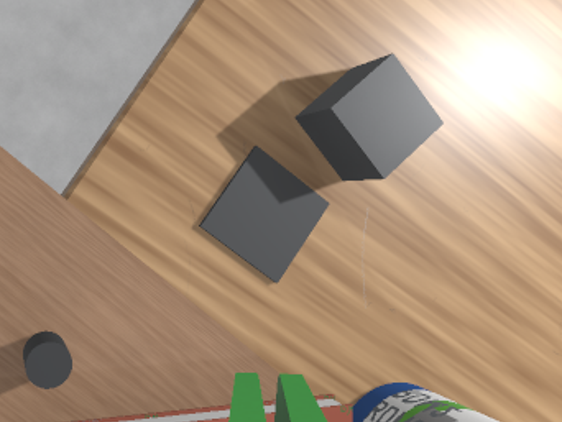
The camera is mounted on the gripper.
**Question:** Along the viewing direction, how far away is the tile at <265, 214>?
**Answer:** 35.2 cm

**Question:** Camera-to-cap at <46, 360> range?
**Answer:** 29.3 cm

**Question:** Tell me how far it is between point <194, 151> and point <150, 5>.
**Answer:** 83.3 cm

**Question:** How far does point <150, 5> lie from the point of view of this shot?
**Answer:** 110.6 cm

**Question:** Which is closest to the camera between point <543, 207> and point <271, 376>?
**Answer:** Point <271, 376>

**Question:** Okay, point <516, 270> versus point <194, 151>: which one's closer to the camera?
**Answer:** Point <194, 151>

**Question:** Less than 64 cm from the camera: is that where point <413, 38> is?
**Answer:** Yes

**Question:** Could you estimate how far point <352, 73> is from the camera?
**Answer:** 35.9 cm

